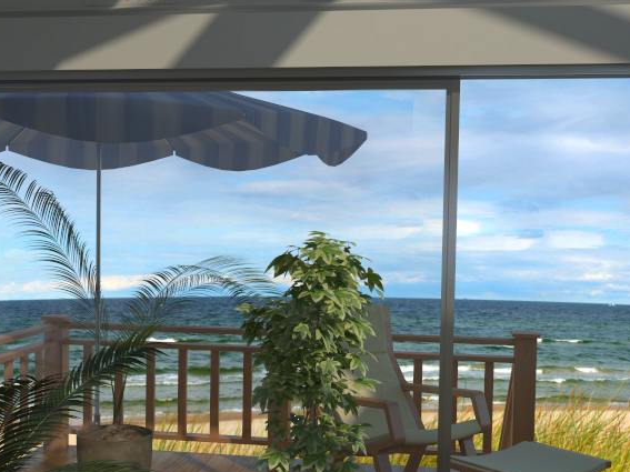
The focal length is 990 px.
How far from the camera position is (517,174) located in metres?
10.1

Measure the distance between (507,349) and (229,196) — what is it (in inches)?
269

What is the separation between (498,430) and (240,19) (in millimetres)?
7372

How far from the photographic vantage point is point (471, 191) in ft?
33.1

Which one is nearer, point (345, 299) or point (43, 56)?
point (345, 299)

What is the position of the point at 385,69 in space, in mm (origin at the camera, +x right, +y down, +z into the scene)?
(253, -605, 3613)

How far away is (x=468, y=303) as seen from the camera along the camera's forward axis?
398 inches

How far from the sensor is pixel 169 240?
3823mm

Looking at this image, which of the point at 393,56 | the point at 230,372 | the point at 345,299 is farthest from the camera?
the point at 230,372

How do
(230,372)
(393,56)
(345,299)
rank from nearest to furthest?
(345,299) < (393,56) < (230,372)

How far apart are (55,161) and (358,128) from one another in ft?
3.97

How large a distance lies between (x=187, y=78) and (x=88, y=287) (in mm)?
910

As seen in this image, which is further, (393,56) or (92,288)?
(92,288)

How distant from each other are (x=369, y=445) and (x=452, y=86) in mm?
1378

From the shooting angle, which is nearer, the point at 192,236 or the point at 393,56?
the point at 393,56

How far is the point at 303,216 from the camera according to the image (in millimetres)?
3747

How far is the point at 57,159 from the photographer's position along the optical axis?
388cm

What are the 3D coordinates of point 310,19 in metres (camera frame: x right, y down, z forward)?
(-0.02, -0.79, 3.61)

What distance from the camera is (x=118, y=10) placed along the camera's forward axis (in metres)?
3.76

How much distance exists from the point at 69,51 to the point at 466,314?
7.01 meters

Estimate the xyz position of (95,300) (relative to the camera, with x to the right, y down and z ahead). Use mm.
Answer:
(-873, 256, 3871)

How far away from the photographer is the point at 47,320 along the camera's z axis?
3.90 m

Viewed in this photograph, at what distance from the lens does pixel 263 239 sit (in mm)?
3770
